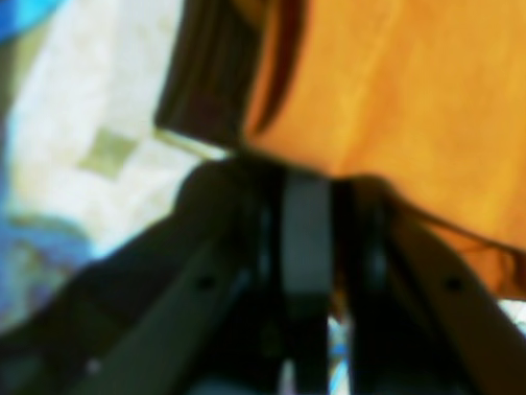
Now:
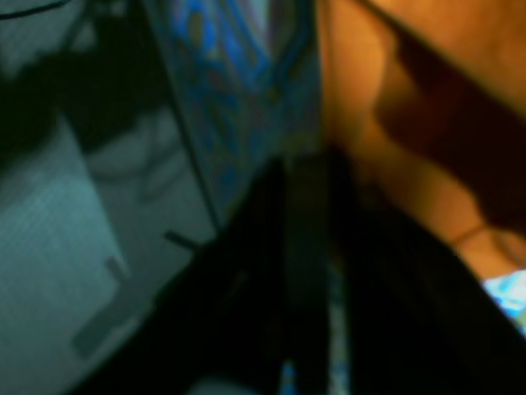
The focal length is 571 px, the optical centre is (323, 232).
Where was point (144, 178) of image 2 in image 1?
hidden
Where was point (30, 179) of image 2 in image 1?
out of view
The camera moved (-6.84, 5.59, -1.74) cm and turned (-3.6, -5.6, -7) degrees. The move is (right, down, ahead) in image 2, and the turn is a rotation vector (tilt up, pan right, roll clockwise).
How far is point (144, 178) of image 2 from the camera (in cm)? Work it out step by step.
Match in image 1: hidden, so can't triangulate
Depth ≈ 90.0 cm
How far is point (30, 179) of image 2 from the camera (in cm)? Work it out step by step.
Match in image 1: out of view, so can't triangulate
Depth ≈ 79.7 cm
